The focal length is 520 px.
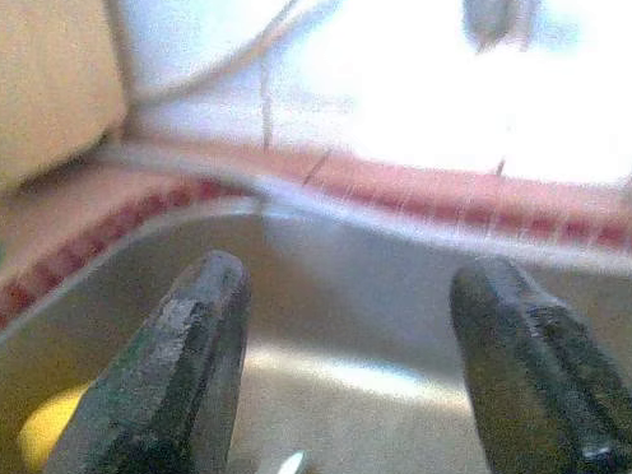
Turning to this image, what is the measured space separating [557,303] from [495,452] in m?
0.024

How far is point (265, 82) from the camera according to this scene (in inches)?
15.70

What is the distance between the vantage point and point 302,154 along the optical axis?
1.319ft

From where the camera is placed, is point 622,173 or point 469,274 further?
point 622,173

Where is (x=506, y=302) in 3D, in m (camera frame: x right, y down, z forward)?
(0.029, 0.010, 0.079)

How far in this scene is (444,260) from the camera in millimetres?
322

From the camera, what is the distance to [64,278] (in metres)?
0.283

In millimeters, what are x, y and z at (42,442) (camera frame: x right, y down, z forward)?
(-138, 104, 256)

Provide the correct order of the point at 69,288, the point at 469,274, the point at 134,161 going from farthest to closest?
the point at 134,161
the point at 69,288
the point at 469,274

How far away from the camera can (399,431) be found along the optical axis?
14.21 inches

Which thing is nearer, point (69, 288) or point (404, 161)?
point (69, 288)

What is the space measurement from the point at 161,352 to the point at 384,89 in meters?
0.337

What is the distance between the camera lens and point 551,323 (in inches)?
2.84

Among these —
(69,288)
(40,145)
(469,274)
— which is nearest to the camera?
(469,274)

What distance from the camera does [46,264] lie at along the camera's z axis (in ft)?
0.927

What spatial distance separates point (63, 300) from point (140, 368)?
243mm

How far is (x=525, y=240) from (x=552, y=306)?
0.246 meters

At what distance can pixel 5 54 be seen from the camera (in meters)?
0.303

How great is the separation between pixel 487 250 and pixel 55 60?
303 mm

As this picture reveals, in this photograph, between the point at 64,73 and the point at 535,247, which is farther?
the point at 64,73

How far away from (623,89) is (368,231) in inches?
7.16

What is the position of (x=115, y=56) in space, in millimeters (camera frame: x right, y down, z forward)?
(-158, -142, 407)

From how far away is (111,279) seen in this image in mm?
311
